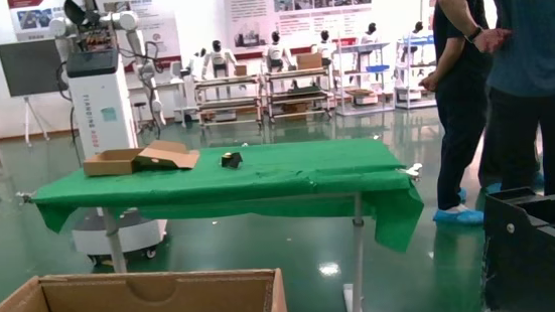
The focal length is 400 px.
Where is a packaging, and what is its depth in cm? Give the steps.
Pixel: (167, 155)
Opposite edges: (83, 162), (199, 152)
Size in the image = sqrt((199 - 83)^2 + (162 - 152)^2) = 116 px
True size ≈ 44.1 cm
Depth = focal length * true size / size in the image = 400 * 44.1 / 116 = 152.1 cm
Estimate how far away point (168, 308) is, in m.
0.366
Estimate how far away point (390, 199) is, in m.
1.140
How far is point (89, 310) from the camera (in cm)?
37.5
